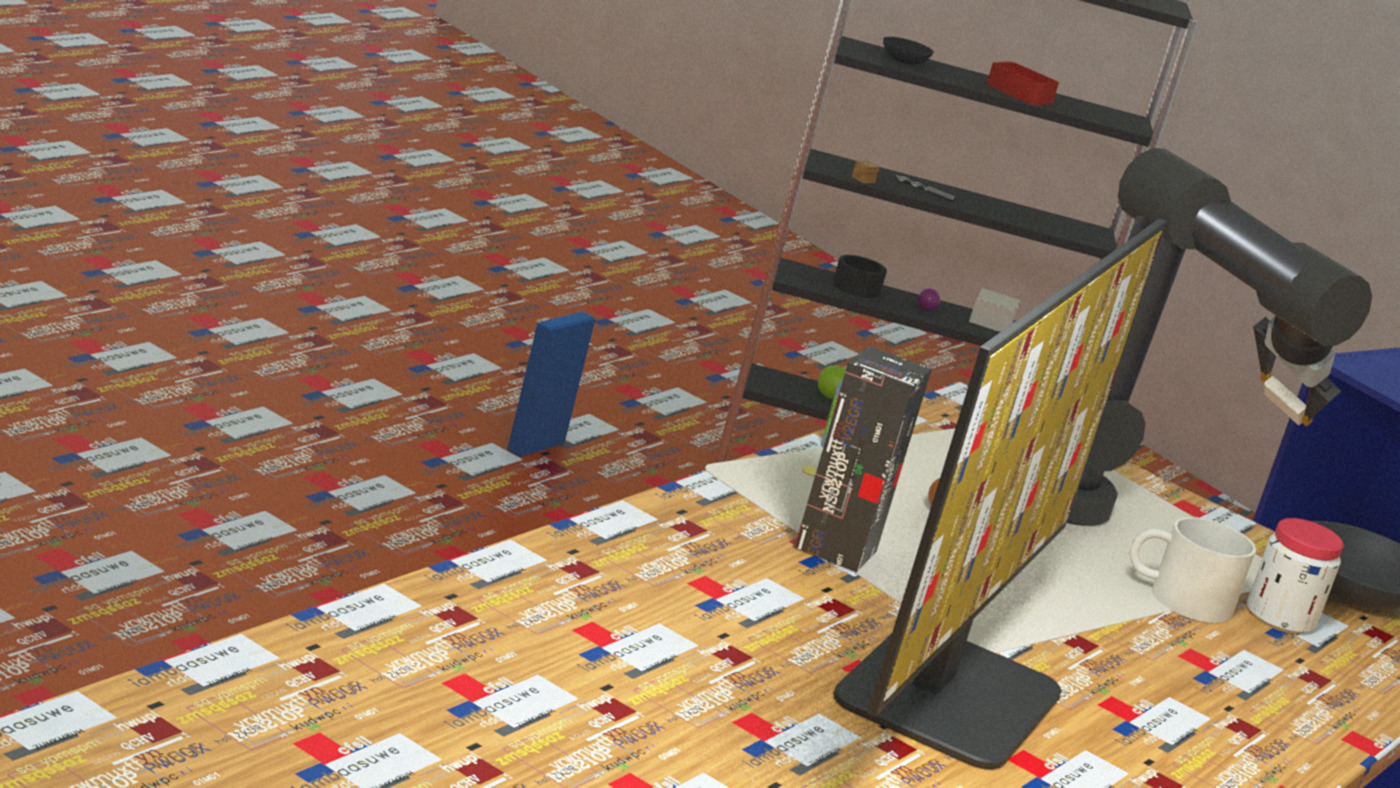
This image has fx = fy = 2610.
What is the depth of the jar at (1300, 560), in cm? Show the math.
True span ≈ 12.1 cm
Edge pixels: (1275, 628), (1315, 523)
Span in the image = √((1315 - 1275)² + (628 - 523)²) = 112 px
Depth = focal length · true span / span in the image = 2610 · 12.1 / 112 = 282.0 cm
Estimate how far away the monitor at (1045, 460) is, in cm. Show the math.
True span ≈ 53.0 cm
Edge pixels: (924, 744), (1145, 228)
Span in the image = √((1145 - 924)² + (744 - 228)²) = 561 px
Depth = focal length · true span / span in the image = 2610 · 53.0 / 561 = 246.6 cm
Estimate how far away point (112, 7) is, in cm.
705.3
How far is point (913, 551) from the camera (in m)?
2.73
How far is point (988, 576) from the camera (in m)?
2.38
